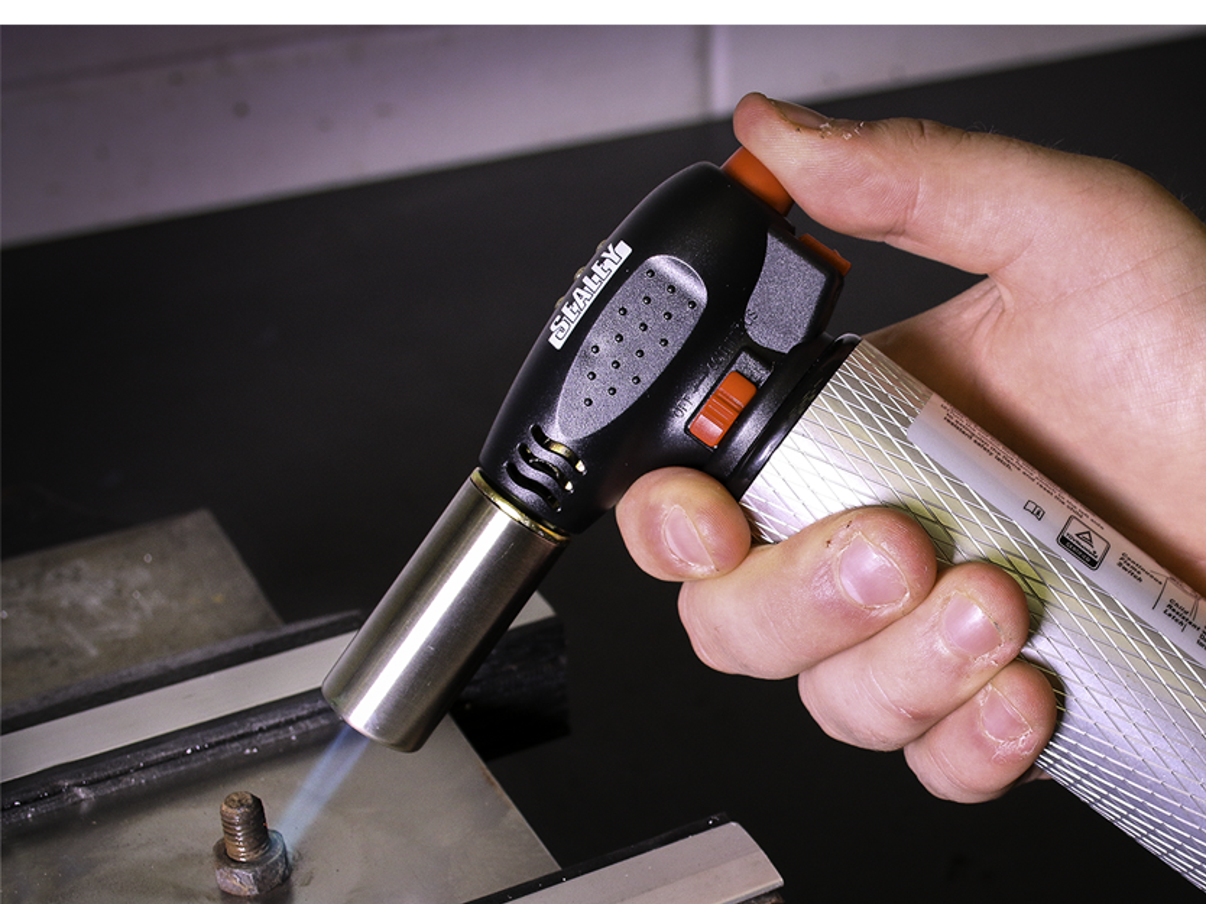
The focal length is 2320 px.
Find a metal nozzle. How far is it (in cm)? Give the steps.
Position in the image: (440, 619)
Opposite edges: (359, 731), (515, 511)
Apparent size = sqrt((515 - 359)^2 + (731 - 511)^2) = 270 px
Actual size ≈ 4.8 cm
Distance = focal length * actual size / apparent size = 2320 * 4.8 / 270 = 41.2 cm
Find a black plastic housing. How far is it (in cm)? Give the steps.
Position in the image: (663, 352)
Opposite edges: (514, 505), (784, 223)
Apparent size = sqrt((784 - 514)^2 + (505 - 223)^2) = 390 px
Actual size ≈ 6.8 cm
Distance = focal length * actual size / apparent size = 2320 * 6.8 / 390 = 40.5 cm
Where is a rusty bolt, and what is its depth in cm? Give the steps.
Position in the image: (249, 848)
Opposite edges: (236, 791), (259, 897)
Apparent size = sqrt((259 - 236)^2 + (897 - 791)^2) = 108 px
Actual size ≈ 1.9 cm
Distance = focal length * actual size / apparent size = 2320 * 1.9 / 108 = 40.8 cm
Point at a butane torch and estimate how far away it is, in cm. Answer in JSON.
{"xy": [845, 446], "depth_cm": 41.3}
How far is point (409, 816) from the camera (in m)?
0.434
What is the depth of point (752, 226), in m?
0.406
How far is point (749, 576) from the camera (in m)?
0.436
